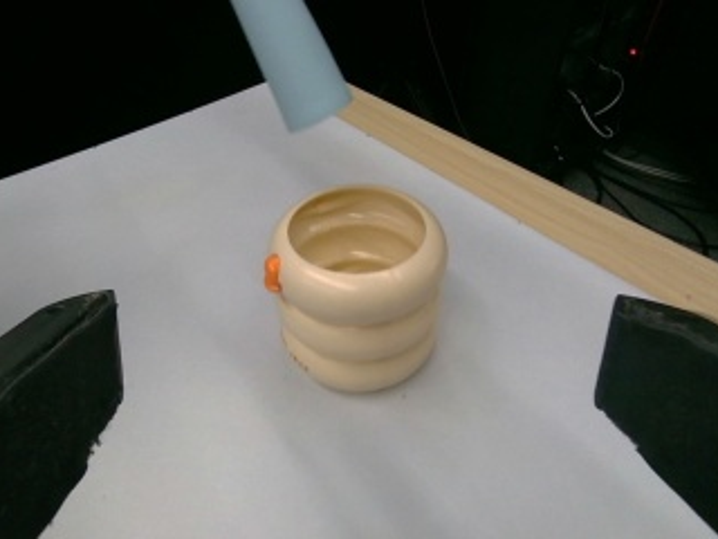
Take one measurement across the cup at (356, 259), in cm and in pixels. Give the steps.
Actual size ≈ 12.7 cm
Edges: (337, 390), (367, 186)
Size in the image = √((367 - 337)² + (390 - 186)²) = 206 px
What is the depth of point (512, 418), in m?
0.29
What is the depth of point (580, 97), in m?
1.41
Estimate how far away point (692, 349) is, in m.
0.07
